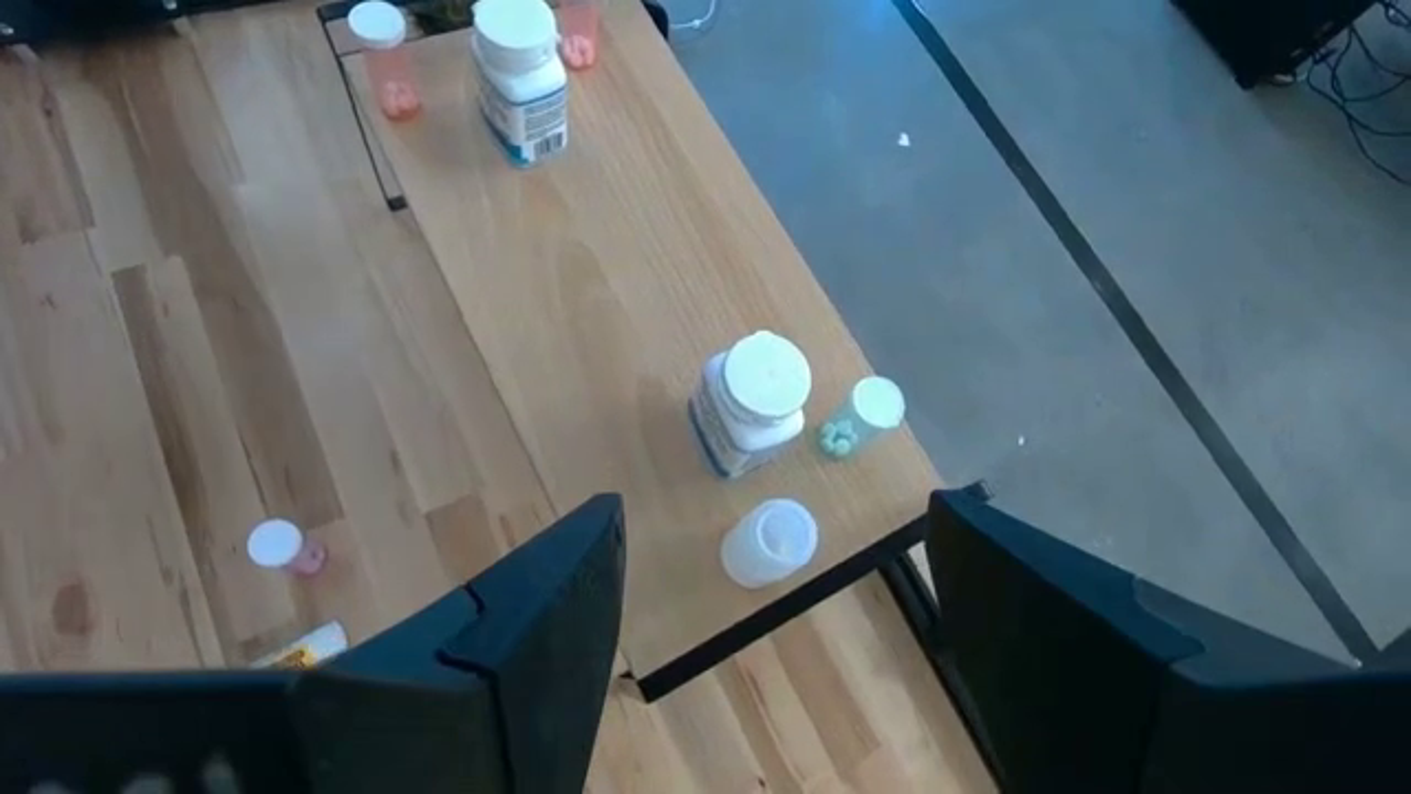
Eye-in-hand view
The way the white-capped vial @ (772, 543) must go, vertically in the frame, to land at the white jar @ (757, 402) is up.
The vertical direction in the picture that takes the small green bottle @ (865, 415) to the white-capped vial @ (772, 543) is down.
